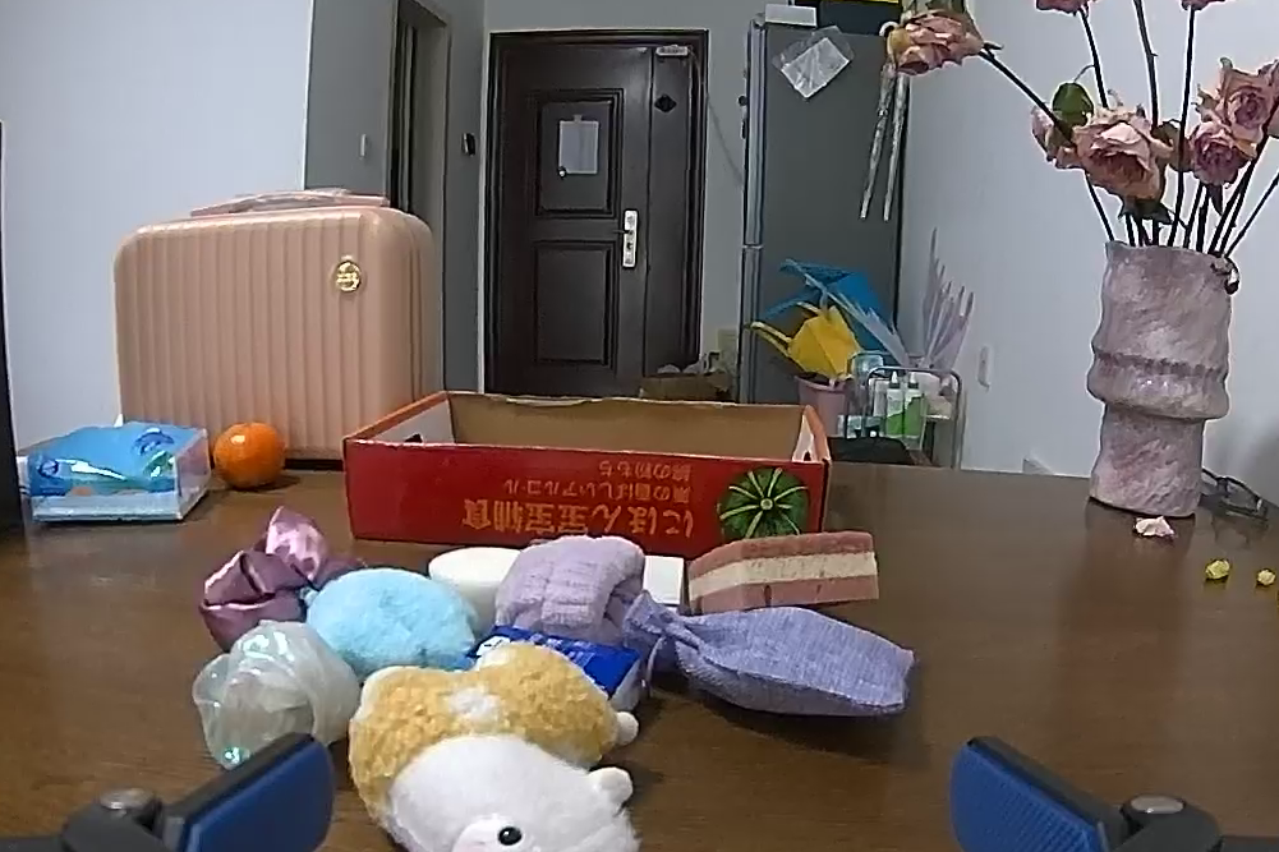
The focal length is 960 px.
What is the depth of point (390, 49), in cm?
343.7
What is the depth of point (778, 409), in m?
0.81
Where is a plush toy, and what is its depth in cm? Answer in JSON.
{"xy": [475, 770], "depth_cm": 27.8}
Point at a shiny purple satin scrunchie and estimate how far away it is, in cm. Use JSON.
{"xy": [256, 586], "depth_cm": 43.3}
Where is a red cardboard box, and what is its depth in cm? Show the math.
Position in the image: (681, 477)
Edge pixels: (344, 465), (827, 485)
Apparent size = √((827 - 344)² + (485 - 465)²) = 483 px
True size ≈ 32.3 cm
Distance from the camera = focal length × true size / apparent size = 960 × 32.3 / 483 = 64.2 cm
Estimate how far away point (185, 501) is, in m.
0.69
